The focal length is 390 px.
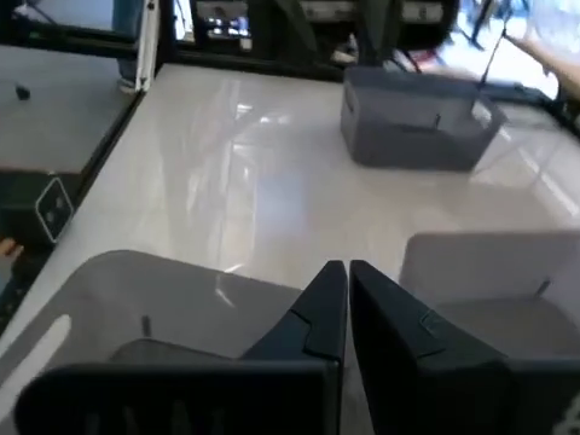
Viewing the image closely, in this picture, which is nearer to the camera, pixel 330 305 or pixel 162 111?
pixel 330 305

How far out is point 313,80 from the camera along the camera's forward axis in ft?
2.24

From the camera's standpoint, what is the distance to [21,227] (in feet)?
1.06

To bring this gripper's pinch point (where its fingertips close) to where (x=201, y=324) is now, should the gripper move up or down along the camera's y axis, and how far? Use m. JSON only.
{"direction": "down", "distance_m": 0.062}

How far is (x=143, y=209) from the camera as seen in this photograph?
1.320 ft

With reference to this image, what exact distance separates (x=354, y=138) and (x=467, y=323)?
0.816 ft

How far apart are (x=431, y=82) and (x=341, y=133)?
14.6 cm

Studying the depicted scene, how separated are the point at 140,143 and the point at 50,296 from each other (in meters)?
0.22

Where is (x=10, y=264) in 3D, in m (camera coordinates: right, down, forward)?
(-0.220, 0.037, 0.335)

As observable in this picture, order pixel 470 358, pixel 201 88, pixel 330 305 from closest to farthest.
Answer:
pixel 470 358 < pixel 330 305 < pixel 201 88

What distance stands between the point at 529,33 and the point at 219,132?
44.2cm

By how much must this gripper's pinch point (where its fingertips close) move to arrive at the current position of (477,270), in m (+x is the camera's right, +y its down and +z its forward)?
(0.136, 0.024, 0.213)

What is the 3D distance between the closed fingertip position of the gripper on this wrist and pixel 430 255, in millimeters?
204

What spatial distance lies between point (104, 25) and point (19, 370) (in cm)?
56.5

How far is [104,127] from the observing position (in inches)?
20.51

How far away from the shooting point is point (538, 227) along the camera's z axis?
0.45 metres

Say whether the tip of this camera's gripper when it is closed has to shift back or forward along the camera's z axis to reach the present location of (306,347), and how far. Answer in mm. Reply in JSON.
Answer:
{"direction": "back", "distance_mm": 44}

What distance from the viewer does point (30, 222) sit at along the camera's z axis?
0.32 meters

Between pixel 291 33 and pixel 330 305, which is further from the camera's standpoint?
pixel 291 33

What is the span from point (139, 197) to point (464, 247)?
30.9cm

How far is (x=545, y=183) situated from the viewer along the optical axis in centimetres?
53.4

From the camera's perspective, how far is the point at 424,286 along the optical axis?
1.051 feet

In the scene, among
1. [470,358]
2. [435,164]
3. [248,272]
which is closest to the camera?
[470,358]

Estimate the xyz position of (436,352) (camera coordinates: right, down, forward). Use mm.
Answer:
(23, 21, 62)

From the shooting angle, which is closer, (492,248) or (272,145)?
(492,248)

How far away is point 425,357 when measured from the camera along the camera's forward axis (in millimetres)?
60

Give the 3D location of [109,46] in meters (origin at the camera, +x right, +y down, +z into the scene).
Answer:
(-0.273, -0.260, 0.635)
